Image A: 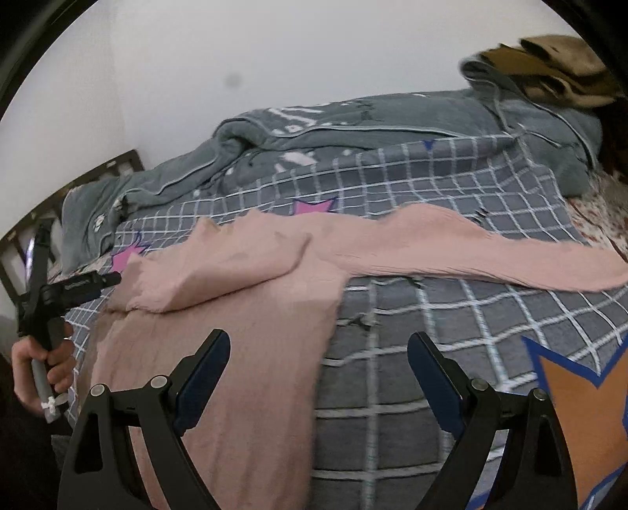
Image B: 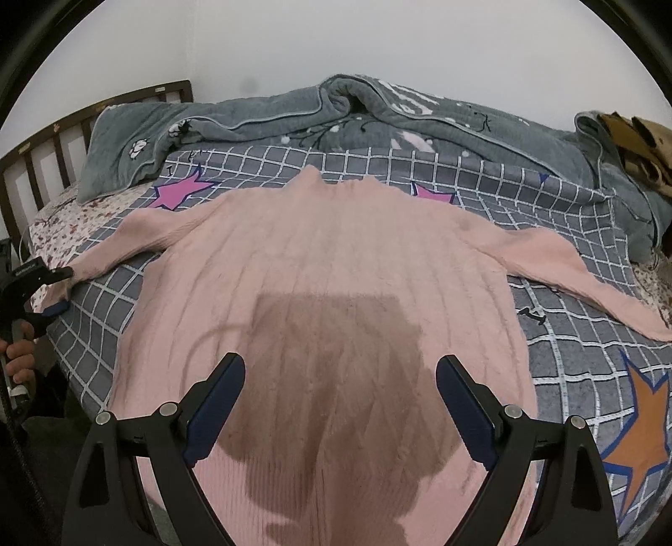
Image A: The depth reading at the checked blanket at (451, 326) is 14.8cm.
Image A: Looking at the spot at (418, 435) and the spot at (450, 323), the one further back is the spot at (450, 323).
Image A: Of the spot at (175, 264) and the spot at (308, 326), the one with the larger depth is the spot at (175, 264).
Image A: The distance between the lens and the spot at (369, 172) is 40.3cm.
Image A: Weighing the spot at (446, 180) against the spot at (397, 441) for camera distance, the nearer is the spot at (397, 441).
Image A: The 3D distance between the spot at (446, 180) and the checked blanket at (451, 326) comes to 33.0cm.
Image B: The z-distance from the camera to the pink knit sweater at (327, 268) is 22.6cm.
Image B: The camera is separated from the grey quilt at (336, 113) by 46.0cm.
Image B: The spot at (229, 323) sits 17.9cm from the camera.
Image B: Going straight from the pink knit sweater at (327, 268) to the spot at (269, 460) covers 15.9cm.
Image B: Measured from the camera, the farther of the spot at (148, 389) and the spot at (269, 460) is the spot at (148, 389).
